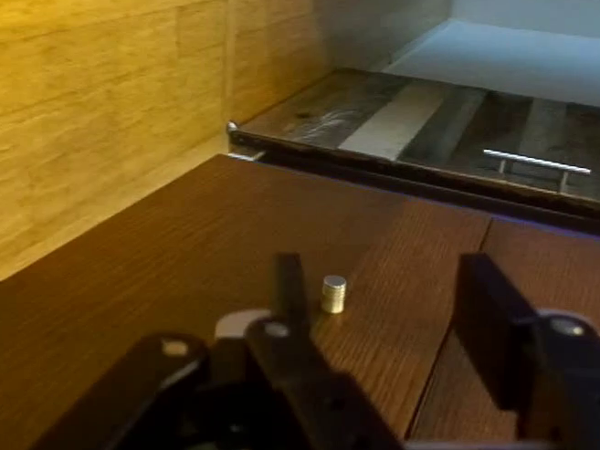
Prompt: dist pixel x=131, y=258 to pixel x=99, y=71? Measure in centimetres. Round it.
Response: Approximately 121 cm

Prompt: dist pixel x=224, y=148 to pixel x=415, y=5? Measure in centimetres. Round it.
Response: Approximately 234 cm

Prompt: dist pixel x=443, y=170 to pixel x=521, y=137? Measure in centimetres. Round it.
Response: Approximately 53 cm

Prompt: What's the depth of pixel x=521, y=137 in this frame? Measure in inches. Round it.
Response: Approximately 93 in

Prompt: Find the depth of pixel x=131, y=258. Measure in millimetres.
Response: Approximately 382 mm

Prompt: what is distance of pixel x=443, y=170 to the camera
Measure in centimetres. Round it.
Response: Approximately 198 cm

